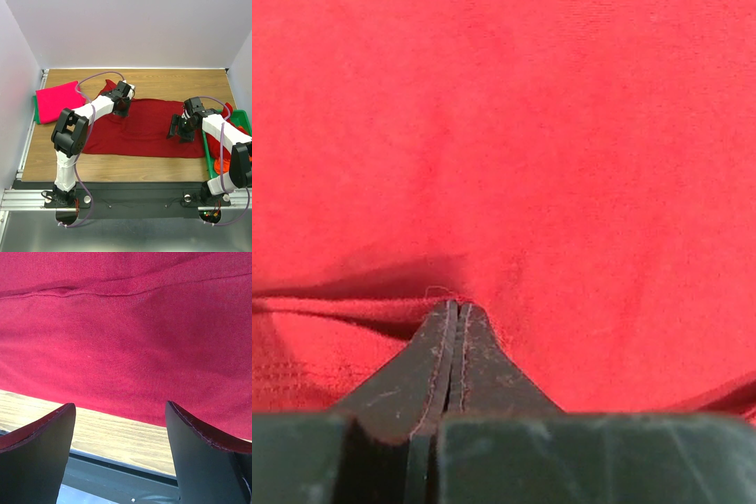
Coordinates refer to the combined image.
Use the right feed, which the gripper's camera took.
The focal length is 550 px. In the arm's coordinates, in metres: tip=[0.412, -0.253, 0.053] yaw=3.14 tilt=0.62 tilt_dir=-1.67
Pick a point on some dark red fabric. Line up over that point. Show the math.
Dark red fabric: pixel (589, 121)
Spot straight below the gripper: (458, 279)
Offset right in the picture ≈ 0.042 m
Offset up in the picture ≈ 0.049 m
Picture right, in the arm's axes = (cos(yaw), sin(yaw)) = (cos(3.14), sin(3.14)) = (-1.000, 0.002)
Picture up, in the arm's axes = (-sin(yaw), cos(yaw)) = (-0.002, -1.000)
Move = offset right * picture right + offset up * picture up = 0.042 * (-1.000, 0.002) + 0.049 * (-0.002, -1.000) = (-0.042, -0.049) m
Target = tip + move = (0.412, -0.253) + (-0.042, -0.049) = (0.370, -0.302) m
Length of the move = sqrt((-0.042)^2 + (-0.049)^2) = 0.065 m
Already lined up (within 0.02 m)? 0.065 >= 0.02, so no
